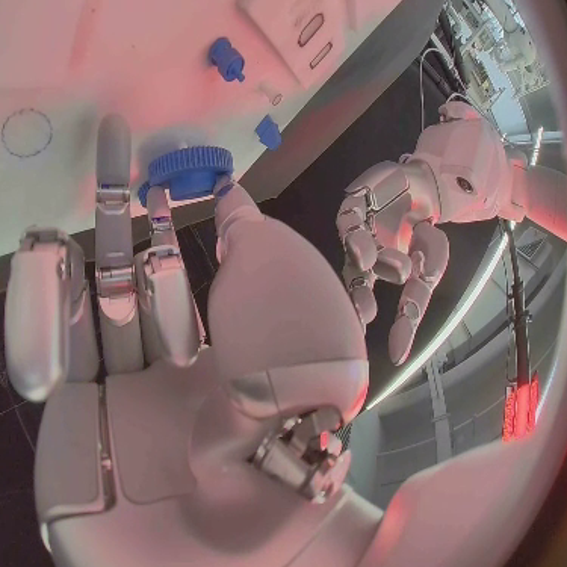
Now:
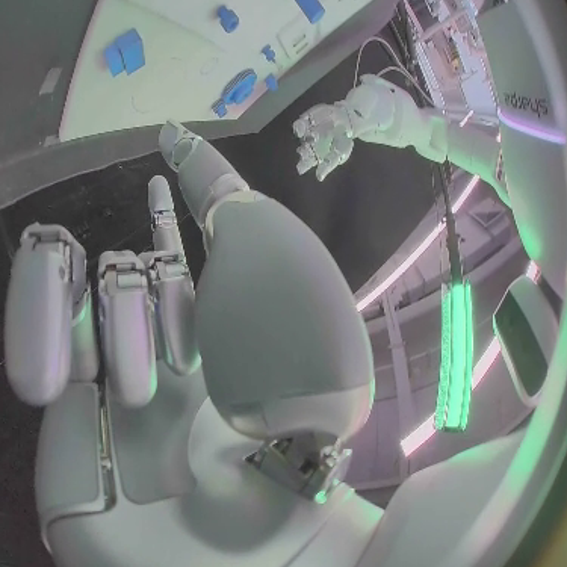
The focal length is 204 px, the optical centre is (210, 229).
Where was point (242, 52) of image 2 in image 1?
[129, 67]
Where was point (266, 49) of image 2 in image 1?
[216, 47]
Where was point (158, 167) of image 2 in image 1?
hidden
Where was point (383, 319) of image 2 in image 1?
[426, 386]
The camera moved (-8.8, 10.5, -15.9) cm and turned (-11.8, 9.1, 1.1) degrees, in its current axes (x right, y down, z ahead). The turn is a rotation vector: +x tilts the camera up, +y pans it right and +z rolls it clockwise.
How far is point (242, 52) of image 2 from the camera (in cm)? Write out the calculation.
In image 1: (129, 67)
Lens distortion: too large to triangulate
Depth by eye ~ 21.4 cm
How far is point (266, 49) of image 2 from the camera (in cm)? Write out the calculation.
In image 1: (216, 47)
Lens distortion: too large to triangulate
Depth by eye ~ 23.0 cm
